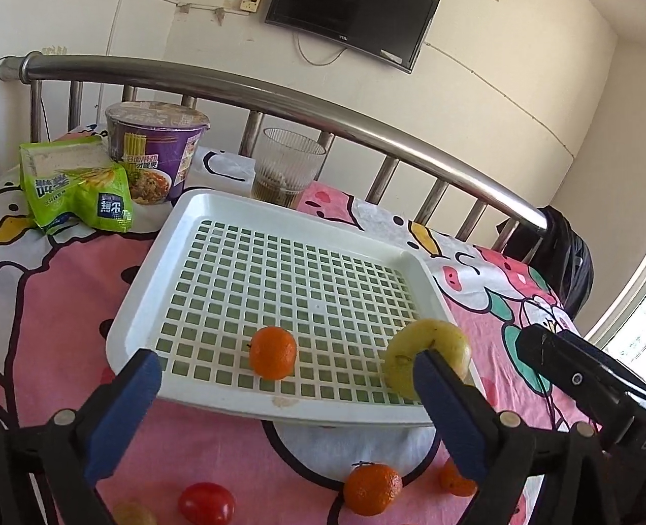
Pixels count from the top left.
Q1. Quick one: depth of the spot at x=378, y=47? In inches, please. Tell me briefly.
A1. The spot at x=378, y=47 sits about 48.5 in away.

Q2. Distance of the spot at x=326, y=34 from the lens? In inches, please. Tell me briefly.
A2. It's roughly 46.8 in from the lens.

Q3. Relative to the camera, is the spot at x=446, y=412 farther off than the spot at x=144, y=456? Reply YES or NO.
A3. NO

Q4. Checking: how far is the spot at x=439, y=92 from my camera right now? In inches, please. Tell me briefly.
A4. The depth is 56.4 in.

